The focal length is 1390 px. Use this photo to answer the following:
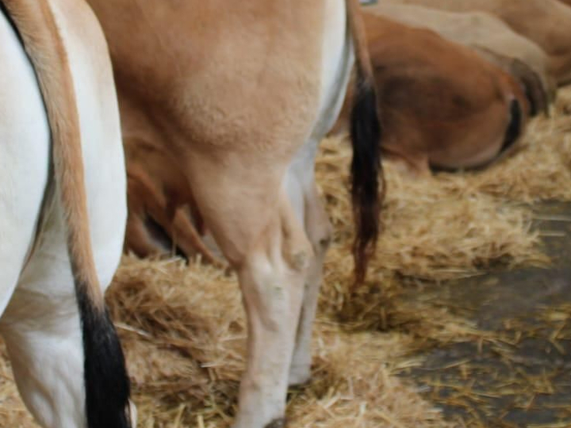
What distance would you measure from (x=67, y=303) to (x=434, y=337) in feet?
7.90

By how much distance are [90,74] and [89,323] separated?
0.52 metres

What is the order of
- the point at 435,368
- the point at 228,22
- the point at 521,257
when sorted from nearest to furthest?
the point at 228,22 < the point at 435,368 < the point at 521,257

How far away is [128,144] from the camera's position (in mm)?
4118

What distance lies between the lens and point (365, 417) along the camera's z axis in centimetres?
411

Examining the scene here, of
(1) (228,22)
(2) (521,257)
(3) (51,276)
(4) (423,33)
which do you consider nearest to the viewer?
(3) (51,276)

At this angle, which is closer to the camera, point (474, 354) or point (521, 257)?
point (474, 354)

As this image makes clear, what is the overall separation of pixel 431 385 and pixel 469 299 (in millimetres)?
893

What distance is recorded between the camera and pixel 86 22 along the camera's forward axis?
9.07 feet

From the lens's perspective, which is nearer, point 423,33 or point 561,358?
point 561,358

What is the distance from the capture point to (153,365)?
4.44 meters

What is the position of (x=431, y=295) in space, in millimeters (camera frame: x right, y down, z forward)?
(559, 310, 5355)

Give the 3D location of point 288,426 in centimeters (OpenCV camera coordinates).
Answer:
(1, 61, 408)

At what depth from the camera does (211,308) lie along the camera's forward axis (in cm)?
479

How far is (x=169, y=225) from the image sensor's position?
525 centimetres

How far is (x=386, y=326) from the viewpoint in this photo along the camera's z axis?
5.00 meters

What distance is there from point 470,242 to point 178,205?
4.30ft

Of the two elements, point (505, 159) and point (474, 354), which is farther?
point (505, 159)

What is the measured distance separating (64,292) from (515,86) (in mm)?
4727

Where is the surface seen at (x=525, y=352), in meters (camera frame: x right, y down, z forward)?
(0.82, 0.47, 4.76)

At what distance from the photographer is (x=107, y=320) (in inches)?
99.7

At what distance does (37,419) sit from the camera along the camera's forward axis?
9.32 feet

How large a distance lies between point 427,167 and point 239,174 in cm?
295
